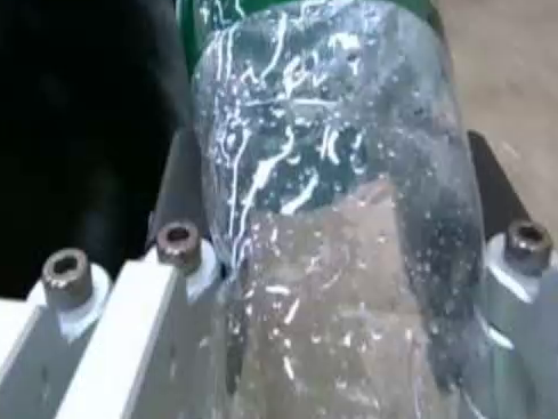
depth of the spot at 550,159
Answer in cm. 59.5 centimetres
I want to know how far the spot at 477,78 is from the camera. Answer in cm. 69.8 centimetres
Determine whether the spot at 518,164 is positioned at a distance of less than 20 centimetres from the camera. no
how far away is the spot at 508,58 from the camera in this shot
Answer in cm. 70.2 centimetres
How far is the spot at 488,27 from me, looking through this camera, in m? 0.748 metres
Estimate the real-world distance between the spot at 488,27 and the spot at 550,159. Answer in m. 0.212 metres
